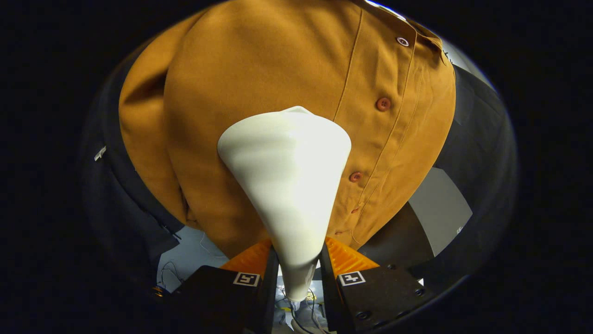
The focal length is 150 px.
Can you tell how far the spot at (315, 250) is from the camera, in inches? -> 4.2 in
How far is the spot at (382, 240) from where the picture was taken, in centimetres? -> 31.2 cm
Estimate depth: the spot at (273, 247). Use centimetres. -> 11.4 cm
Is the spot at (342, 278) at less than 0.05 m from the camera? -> no
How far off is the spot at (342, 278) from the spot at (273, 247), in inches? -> 2.7 in
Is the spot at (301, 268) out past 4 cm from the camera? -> yes
